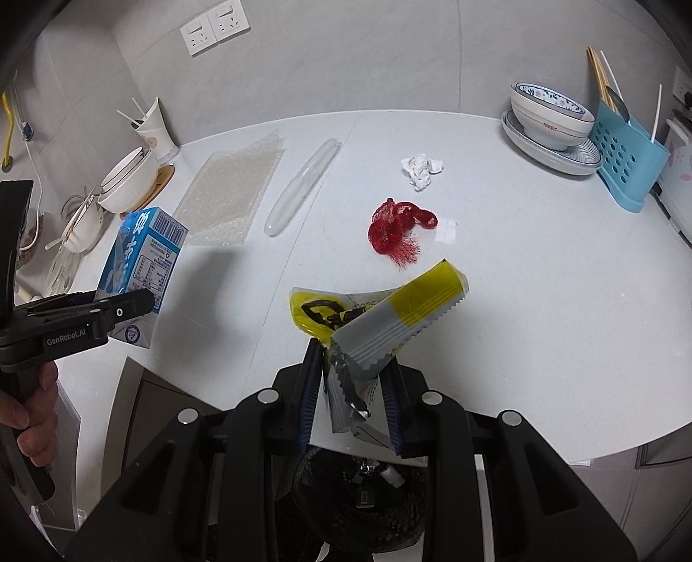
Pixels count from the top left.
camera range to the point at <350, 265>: 25.9 cm.
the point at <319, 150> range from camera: 35.9 cm.
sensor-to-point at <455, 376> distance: 18.8 cm.
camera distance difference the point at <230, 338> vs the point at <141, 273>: 8.7 cm.
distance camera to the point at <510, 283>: 22.0 cm.
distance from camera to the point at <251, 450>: 5.2 cm.
